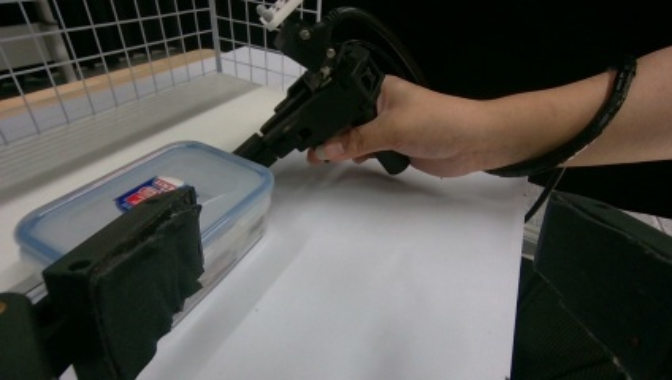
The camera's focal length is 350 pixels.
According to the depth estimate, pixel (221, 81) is 45.2 centimeters from the camera.
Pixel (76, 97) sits 37.9 centimeters from the camera.
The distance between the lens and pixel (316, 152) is 25.9 centimeters.
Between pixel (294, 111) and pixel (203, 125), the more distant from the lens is pixel (203, 125).
